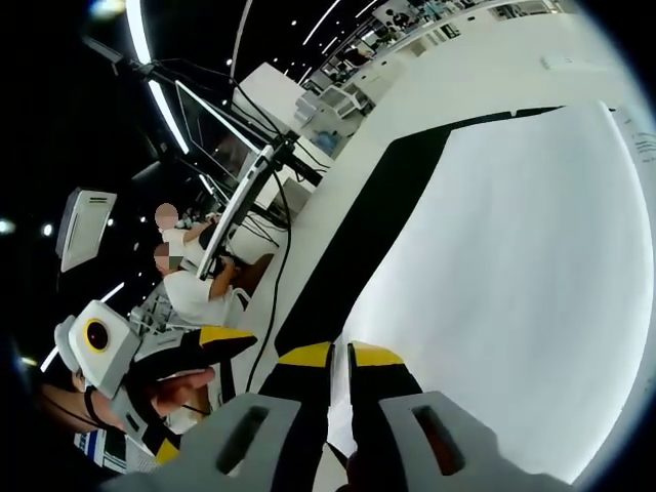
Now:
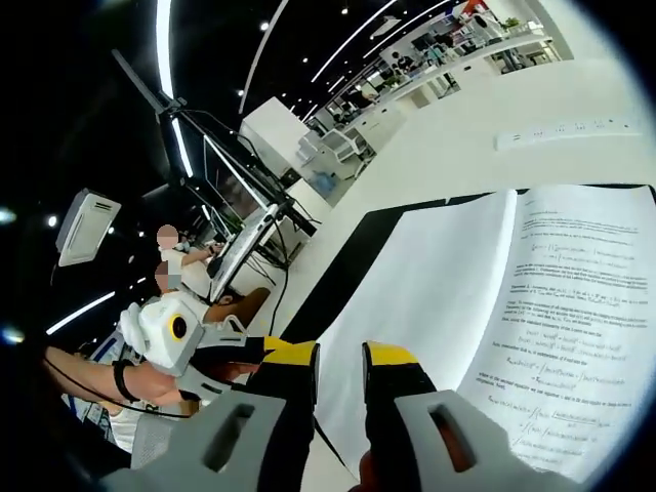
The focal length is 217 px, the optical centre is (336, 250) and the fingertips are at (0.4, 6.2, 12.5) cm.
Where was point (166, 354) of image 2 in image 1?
[88, 370]
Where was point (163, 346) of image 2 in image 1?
[84, 362]
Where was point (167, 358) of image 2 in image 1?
[90, 375]
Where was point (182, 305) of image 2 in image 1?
[101, 308]
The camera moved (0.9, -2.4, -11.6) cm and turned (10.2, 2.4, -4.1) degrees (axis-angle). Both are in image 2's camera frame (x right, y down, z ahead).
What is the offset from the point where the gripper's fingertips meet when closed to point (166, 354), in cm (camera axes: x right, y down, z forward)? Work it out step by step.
Same point in image 1: (88, 370)
Lens distortion: too large to triangulate
Depth by eye ≈ 14.0 cm
Right of the camera ≈ -16.1 cm
Down from the camera ≈ 9.8 cm
Offset = (right, down, depth) - fingertips = (-16.1, 9.8, 14.0) - (0.4, 6.2, 12.5) = (-16.5, 3.6, 1.5) cm
If I closed now, would that point be between the fingertips? no
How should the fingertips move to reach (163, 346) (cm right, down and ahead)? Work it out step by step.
Same point in image 1: (84, 362)
Lens distortion: too large to triangulate
Depth by eye ≈ 14.0 cm
Right of the camera ≈ -16.3 cm
Down from the camera ≈ 9.1 cm
Offset = (right, down, depth) - fingertips = (-16.3, 9.1, 14.0) - (0.4, 6.2, 12.5) = (-16.7, 2.9, 1.5) cm
If I closed now, would that point be between the fingertips? no
